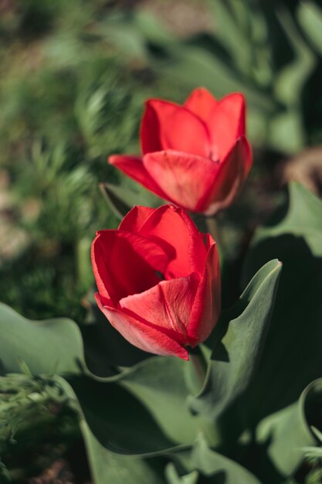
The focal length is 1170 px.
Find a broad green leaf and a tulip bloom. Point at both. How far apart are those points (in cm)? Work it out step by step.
Broad green leaf: pixel (238, 344), depth ≈ 50.4 cm
Tulip bloom: pixel (158, 279), depth ≈ 51.1 cm
Gap in the image plane ≈ 4.4 cm
Depth gap = 51.1 - 50.4 = 0.7 cm
Total distance = √(gap in the image plane² + depth gap²) = √(4.4² + 0.7²) = 4.5 cm
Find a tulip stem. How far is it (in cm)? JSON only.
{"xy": [197, 369], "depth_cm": 53.7}
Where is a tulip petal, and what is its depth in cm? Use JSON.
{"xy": [206, 298], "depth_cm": 47.1}
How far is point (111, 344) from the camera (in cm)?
58.4
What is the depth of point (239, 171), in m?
0.54
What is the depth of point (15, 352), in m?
0.56
